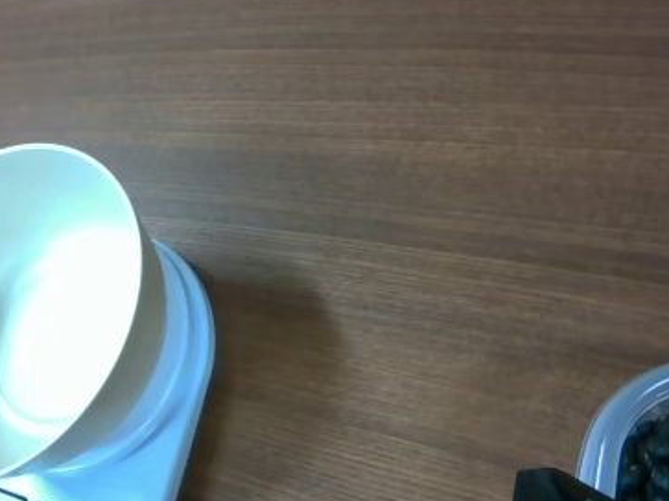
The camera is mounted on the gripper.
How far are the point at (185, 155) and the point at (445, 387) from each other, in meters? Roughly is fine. About 0.22 meters.
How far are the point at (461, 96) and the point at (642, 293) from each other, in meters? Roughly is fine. About 0.14 meters.
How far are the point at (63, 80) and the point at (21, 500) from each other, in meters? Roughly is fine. About 0.32 meters.
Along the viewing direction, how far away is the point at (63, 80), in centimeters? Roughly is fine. About 45 centimeters.
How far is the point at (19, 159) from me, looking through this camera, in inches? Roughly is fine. About 11 inches.
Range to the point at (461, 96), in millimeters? About 366 millimeters.
